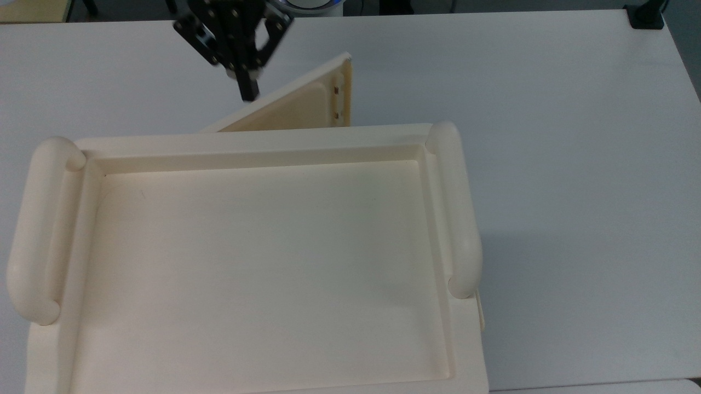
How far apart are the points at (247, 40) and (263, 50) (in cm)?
2.5
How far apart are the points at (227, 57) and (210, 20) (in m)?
0.043
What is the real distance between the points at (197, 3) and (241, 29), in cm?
5.0
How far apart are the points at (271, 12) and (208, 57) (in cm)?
9.1
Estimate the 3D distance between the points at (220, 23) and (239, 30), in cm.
2.1
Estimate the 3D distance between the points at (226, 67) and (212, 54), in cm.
1.9
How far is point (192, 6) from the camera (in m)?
0.492
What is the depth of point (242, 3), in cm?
48.0
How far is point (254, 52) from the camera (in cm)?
53.2
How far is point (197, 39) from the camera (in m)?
0.514
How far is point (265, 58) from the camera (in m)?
0.512
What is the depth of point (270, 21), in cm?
49.3
